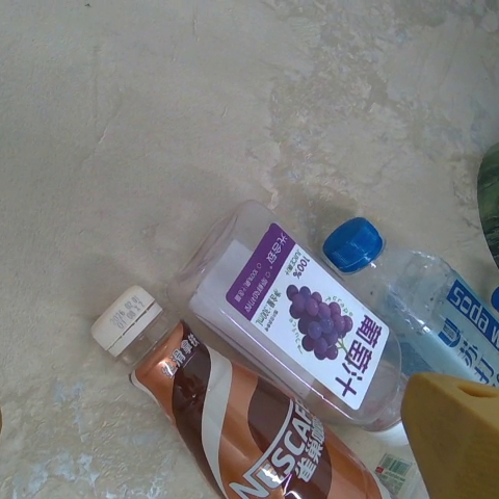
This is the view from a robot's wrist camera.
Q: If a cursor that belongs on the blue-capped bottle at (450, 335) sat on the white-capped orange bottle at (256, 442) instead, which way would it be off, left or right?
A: Left
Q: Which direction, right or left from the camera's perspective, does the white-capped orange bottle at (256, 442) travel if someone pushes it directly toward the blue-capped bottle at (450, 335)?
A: Right
